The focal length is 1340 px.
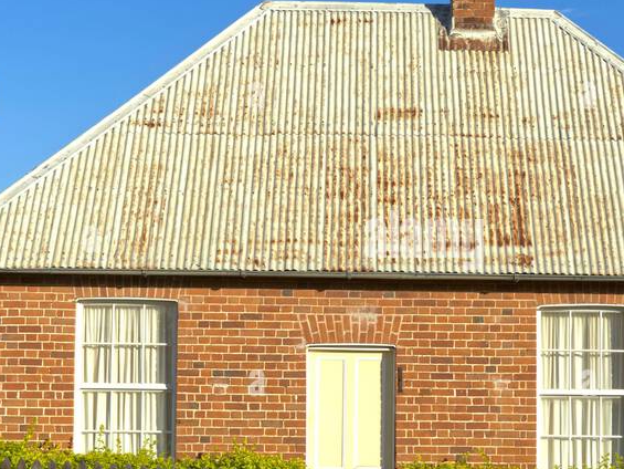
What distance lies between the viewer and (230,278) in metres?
15.7

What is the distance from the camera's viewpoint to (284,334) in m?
15.7

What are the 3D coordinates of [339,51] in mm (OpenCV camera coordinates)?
(392, -2541, 18768)

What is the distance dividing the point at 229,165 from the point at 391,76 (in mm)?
2808

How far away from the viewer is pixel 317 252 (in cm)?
1572

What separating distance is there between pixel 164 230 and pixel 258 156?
5.69ft

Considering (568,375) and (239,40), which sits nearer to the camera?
(568,375)

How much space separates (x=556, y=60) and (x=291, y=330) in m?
5.87

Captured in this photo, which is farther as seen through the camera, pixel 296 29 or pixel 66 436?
pixel 296 29

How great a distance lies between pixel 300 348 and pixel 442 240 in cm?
211

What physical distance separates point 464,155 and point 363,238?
80.0 inches

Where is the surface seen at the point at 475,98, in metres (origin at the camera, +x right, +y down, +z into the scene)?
(2.19, -1.82, 17.93)

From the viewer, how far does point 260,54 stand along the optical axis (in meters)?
18.6

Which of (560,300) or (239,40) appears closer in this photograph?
(560,300)

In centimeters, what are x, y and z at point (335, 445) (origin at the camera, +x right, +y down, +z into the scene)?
(27, 247, 1567)

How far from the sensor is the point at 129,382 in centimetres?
1586

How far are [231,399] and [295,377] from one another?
2.58 ft

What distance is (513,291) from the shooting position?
15655 millimetres

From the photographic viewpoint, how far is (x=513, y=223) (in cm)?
1603

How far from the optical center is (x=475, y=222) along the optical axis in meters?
16.1

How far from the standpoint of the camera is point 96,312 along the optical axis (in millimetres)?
16008
